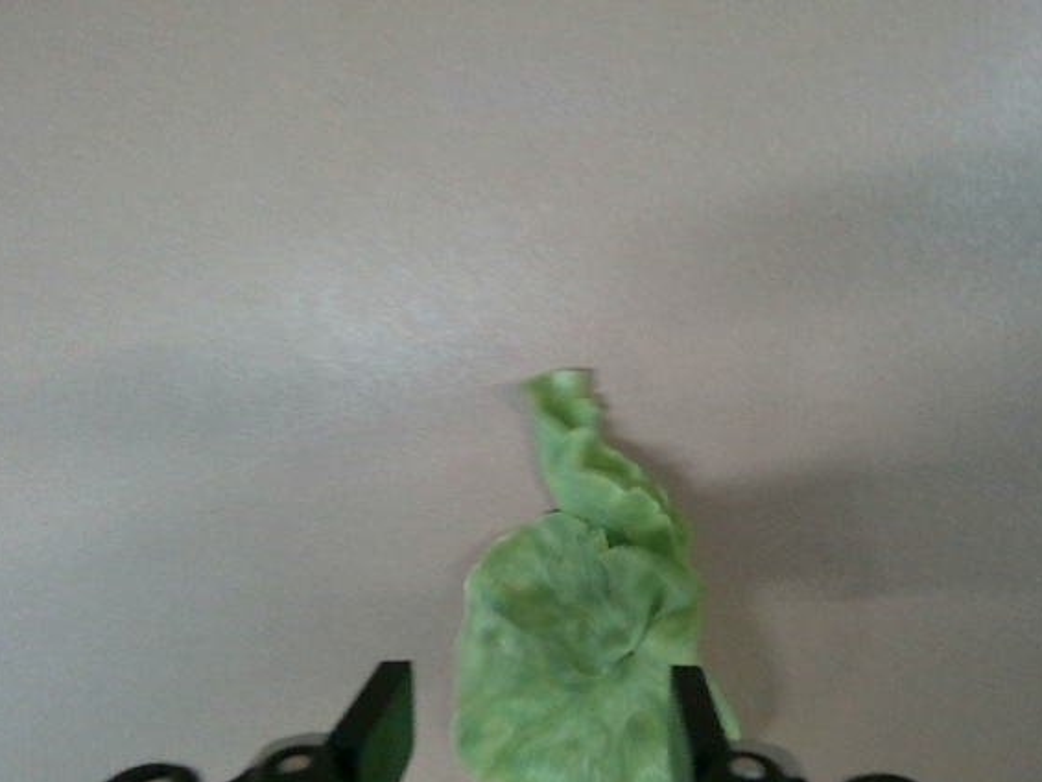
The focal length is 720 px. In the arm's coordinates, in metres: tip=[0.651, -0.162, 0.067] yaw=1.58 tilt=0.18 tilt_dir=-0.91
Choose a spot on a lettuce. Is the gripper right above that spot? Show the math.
Lettuce: at (589, 657)
Going straight down, the gripper lands at: (578, 613)
Offset right in the image ≈ 0.002 m
Offset up in the image ≈ -0.018 m
Image right, in the arm's axes = (cos(yaw), sin(yaw)) = (cos(1.58), sin(1.58)) = (-0.009, 1.000)
Image up, in the arm's axes = (-sin(yaw), cos(yaw)) = (-1.000, -0.009)
Move = offset right × image right + offset up × image up = 0.002 × (-0.009, 1.000) + (-0.018) × (-1.000, -0.009) = (0.018, 0.002) m
New position = tip + move = (0.651, -0.162) + (0.018, 0.002) = (0.669, -0.160) m
Length of the move = √(0.018² + 0.002²) = 0.018 m
Lined up (within 0.02 m)? 0.018 < 0.02, so yes
